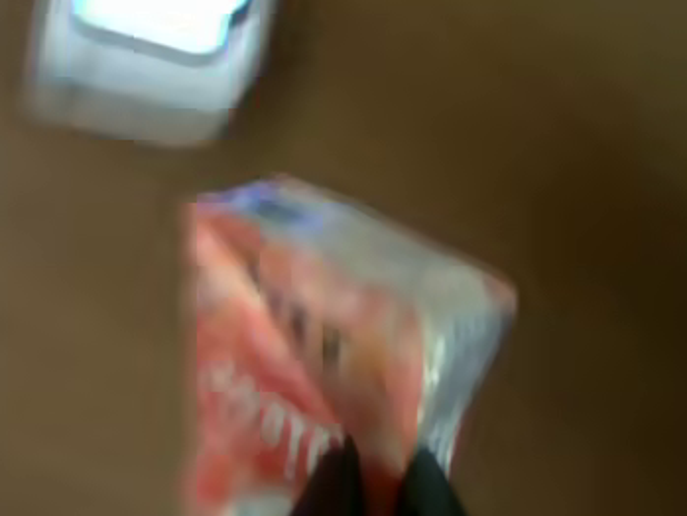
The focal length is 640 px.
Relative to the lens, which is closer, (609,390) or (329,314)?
(329,314)

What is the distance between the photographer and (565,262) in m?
0.487

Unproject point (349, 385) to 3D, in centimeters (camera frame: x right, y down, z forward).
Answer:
(0.1, 1.8, 9.1)

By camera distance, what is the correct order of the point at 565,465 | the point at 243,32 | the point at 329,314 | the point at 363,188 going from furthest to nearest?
the point at 565,465 > the point at 363,188 > the point at 243,32 > the point at 329,314

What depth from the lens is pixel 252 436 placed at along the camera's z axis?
105 mm

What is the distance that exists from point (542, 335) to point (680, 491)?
203mm

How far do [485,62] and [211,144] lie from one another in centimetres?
22.3

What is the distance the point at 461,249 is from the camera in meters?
0.440

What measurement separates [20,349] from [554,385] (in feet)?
1.152

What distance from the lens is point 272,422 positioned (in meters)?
0.102

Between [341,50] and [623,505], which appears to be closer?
[341,50]

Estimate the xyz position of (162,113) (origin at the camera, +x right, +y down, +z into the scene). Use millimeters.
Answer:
(-86, -69, 308)

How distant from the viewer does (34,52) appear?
325mm

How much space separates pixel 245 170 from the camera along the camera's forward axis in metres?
0.371

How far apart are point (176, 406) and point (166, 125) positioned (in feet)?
0.478

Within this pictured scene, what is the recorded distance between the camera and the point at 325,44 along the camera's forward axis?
1.328 feet

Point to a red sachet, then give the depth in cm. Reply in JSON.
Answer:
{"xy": [308, 381], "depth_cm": 9.6}

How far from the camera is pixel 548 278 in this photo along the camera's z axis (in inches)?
18.75
